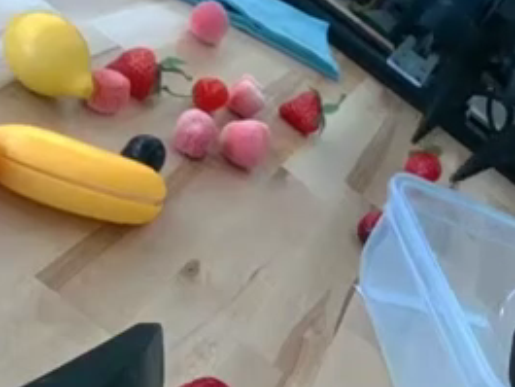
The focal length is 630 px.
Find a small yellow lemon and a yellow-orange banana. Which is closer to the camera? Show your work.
Small yellow lemon: pixel (47, 55), depth ~ 40.6 cm
Yellow-orange banana: pixel (72, 177), depth ~ 33.5 cm
Depths: 33.5 < 40.6
Answer: yellow-orange banana
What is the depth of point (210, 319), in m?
0.367
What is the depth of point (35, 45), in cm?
40.1
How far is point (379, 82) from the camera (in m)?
0.991
